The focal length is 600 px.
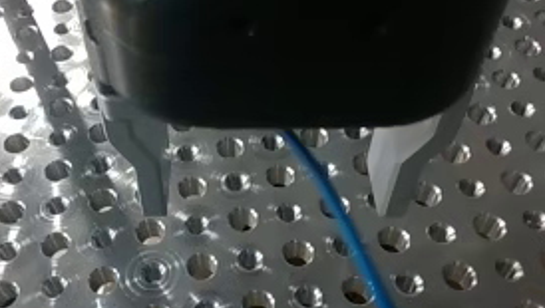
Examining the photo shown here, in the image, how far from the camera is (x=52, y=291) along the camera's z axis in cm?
16.9

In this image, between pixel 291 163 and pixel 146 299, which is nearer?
pixel 146 299

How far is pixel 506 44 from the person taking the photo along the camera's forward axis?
231 millimetres

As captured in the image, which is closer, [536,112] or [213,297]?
[213,297]

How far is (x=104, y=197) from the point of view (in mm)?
190

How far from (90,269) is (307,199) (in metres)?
0.069

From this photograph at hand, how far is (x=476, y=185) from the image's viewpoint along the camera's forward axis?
7.58 inches

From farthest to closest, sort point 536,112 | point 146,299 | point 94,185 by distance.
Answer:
point 536,112
point 94,185
point 146,299

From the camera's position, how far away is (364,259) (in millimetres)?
172

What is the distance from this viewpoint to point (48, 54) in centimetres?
22.8

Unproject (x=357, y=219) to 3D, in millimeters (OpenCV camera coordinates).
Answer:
(25, 20, 184)

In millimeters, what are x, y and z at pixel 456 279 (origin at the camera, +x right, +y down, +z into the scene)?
(52, 36, 175)

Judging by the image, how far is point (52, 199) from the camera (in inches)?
7.36

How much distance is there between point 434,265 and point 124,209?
0.094m

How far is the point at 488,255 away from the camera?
0.177 metres

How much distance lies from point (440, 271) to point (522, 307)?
0.88 inches

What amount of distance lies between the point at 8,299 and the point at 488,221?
0.143 m
